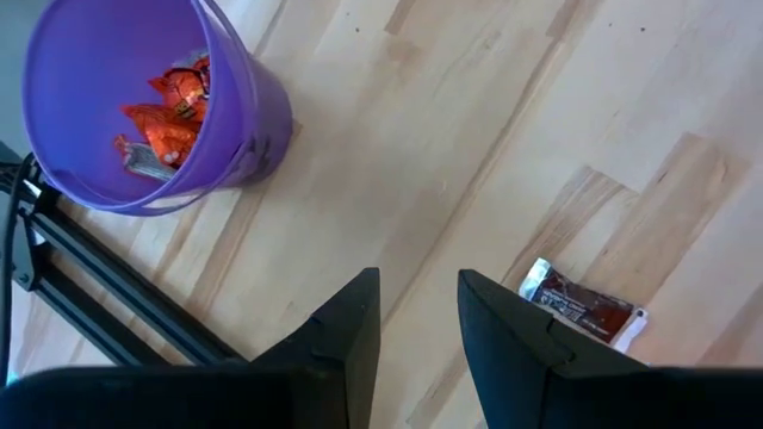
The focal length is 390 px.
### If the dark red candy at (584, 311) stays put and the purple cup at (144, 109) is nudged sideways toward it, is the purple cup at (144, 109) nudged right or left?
Right

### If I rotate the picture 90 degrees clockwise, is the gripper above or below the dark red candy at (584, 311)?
Above

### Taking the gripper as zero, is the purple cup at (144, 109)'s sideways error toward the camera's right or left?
Left

